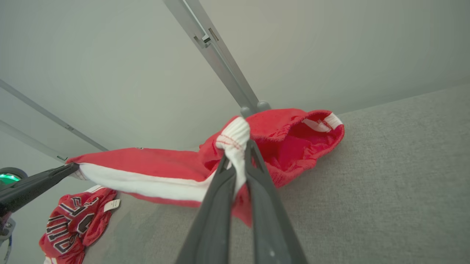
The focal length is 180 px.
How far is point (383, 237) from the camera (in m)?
0.148
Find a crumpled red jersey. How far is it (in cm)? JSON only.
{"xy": [73, 223], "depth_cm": 35.8}
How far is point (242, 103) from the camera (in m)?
0.625
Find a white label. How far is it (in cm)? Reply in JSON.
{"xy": [112, 205], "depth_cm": 39.9}
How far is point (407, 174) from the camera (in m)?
0.168
